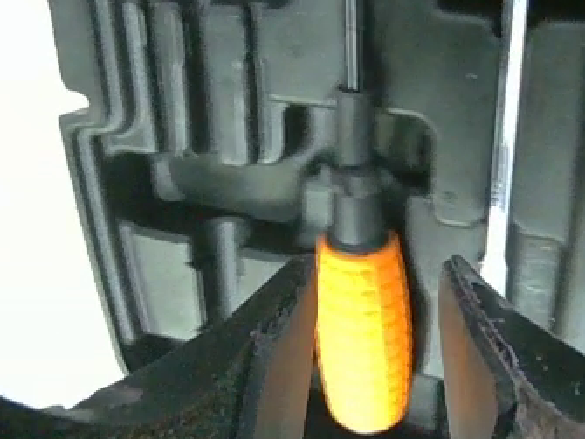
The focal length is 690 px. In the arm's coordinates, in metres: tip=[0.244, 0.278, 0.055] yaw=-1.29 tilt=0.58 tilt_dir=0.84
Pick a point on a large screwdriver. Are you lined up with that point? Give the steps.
Large screwdriver: pixel (364, 326)
Spot straight below the gripper: (419, 213)
Gap right in the image ≈ -0.011 m
Gap up in the image ≈ -0.029 m
Image right, in the arm's axes = (cos(yaw), sin(yaw)) = (cos(-1.29), sin(-1.29)) = (0.277, -0.961)
Image up, in the arm's axes = (-sin(yaw), cos(yaw)) = (0.961, 0.277)
Move = gap right * image right + gap up * image up = -0.011 * (0.277, -0.961) + (-0.029) * (0.961, 0.277) = (-0.031, 0.003) m
Target = tip + move = (0.244, 0.278) + (-0.031, 0.003) = (0.213, 0.281) m
Distance to move = sqrt((-0.031)^2 + 0.003^2) = 0.031 m
Lined up (within 0.02 m)? 0.031 >= 0.02, so no
